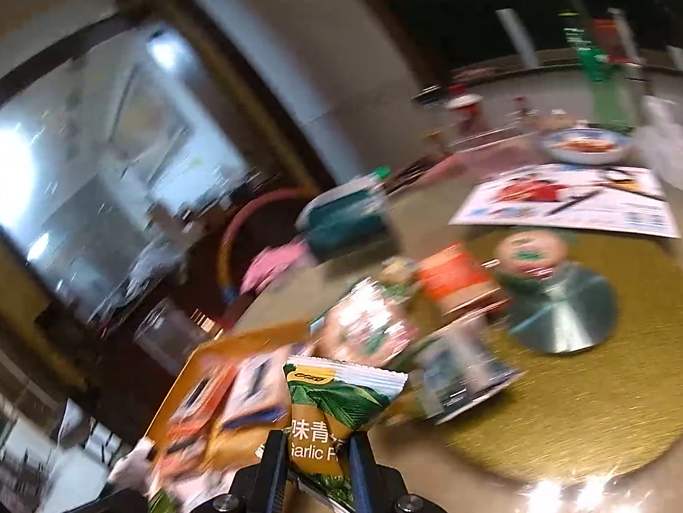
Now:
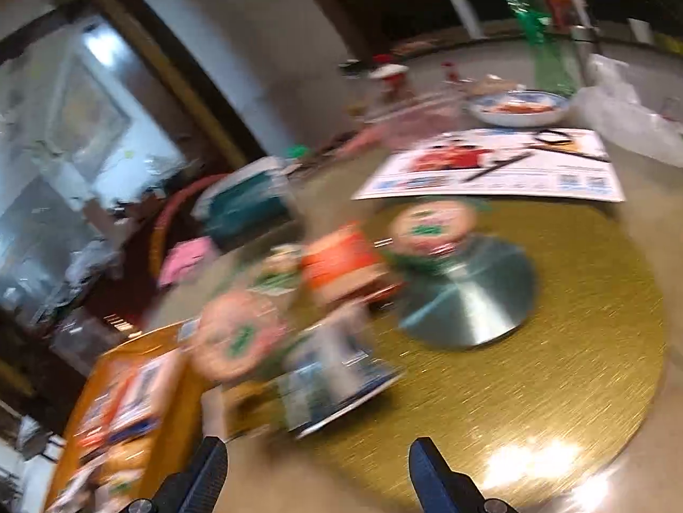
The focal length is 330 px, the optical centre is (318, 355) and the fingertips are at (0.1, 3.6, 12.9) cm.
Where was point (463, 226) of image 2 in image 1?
[557, 254]
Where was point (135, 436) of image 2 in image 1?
[251, 425]
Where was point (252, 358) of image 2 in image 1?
[383, 355]
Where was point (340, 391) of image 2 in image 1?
[474, 385]
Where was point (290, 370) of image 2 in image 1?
[423, 366]
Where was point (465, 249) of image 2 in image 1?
[560, 273]
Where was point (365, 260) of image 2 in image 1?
[477, 277]
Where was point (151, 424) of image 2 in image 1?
[274, 413]
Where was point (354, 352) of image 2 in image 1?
[484, 353]
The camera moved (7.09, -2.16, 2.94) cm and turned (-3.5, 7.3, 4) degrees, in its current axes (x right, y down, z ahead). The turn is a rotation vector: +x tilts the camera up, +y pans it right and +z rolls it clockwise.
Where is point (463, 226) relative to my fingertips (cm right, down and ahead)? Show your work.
Match in image 1: (557, 254)
Lens distortion: too large to triangulate
Estimated depth ≈ 23.6 cm
Right of the camera ≈ 11.8 cm
Down from the camera ≈ -10.6 cm
From the fingertips = (right, down, depth) - fingertips = (11.8, -10.6, 23.6) - (0.1, 3.6, 12.9) = (11.7, -14.2, 10.7) cm
Between the fingers? no
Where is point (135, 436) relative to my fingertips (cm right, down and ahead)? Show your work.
Match in image 1: (251, 425)
Lens distortion: too large to triangulate
Estimated depth ≈ 25.8 cm
Right of the camera ≈ -16.5 cm
Down from the camera ≈ 7.3 cm
From the fingertips = (right, down, depth) - fingertips = (-16.5, 7.3, 25.8) - (0.1, 3.6, 12.9) = (-16.6, 3.7, 12.9) cm
Between the fingers? no
